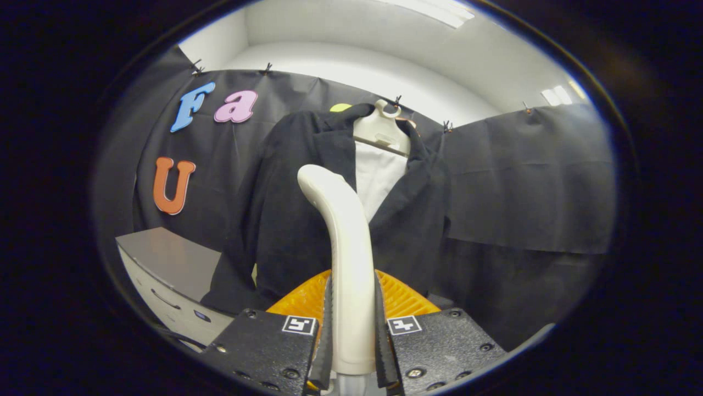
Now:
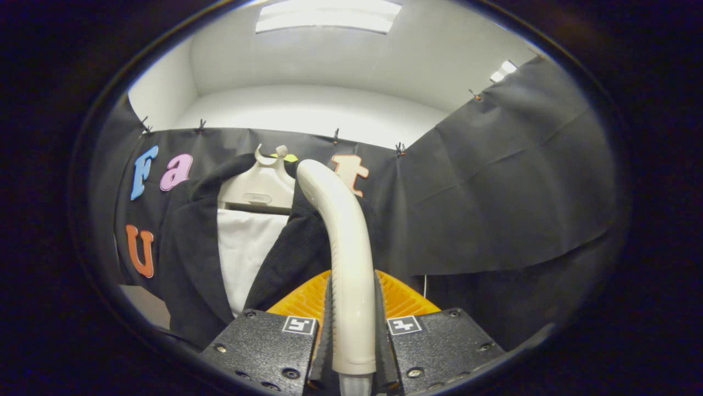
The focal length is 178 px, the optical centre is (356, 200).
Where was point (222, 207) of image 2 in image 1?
[355, 139]
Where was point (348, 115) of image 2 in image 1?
[406, 84]
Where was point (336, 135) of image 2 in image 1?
[397, 100]
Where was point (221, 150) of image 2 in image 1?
[289, 92]
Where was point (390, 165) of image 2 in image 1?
[436, 137]
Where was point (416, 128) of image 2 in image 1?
[464, 112]
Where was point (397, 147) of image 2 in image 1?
[445, 124]
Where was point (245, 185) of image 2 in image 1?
[371, 127]
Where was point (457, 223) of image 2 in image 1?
[483, 200]
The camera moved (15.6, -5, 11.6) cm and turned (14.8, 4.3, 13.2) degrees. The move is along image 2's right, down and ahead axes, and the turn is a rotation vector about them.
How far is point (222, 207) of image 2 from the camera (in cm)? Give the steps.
Match in image 1: (355, 139)
Lens distortion: too large to triangulate
Estimated depth ≈ 20.6 cm
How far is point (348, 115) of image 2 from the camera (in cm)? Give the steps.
Match in image 1: (406, 84)
Lens distortion: too large to triangulate
Estimated depth ≈ 107.0 cm
